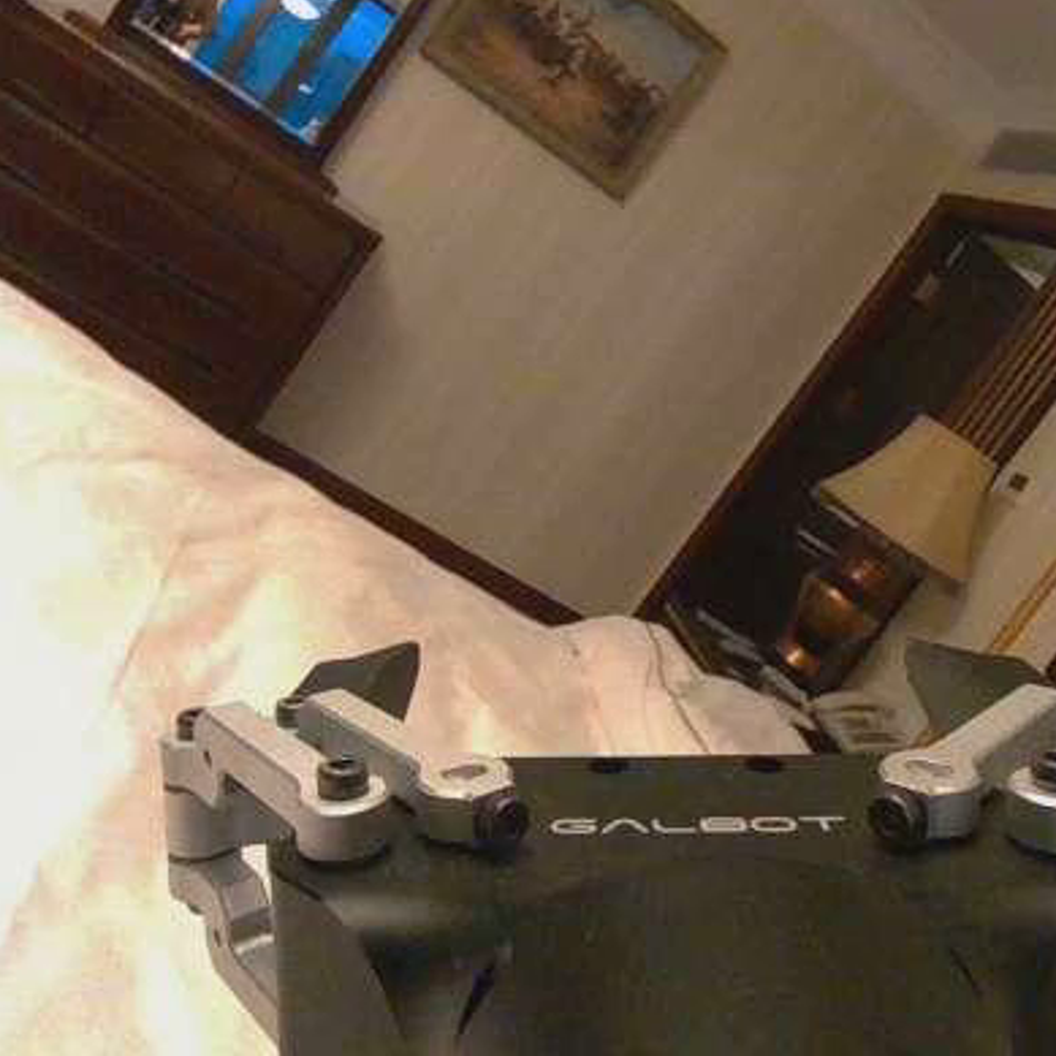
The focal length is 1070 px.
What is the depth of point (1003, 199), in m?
3.369
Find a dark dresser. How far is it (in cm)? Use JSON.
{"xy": [33, 158], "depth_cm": 258.3}
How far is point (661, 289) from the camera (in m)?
3.557
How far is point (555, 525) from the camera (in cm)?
370.0
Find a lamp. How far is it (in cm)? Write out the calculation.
Position in the image: (908, 500)
Edge pixels: (796, 607), (984, 456)
Apparent span = sqrt((984 - 796)^2 + (607 - 456)^2) = 241 px
True span ≈ 57.2 cm
Depth = focal length * true span / apparent span = 1070 * 57.2 / 241 = 254.0 cm
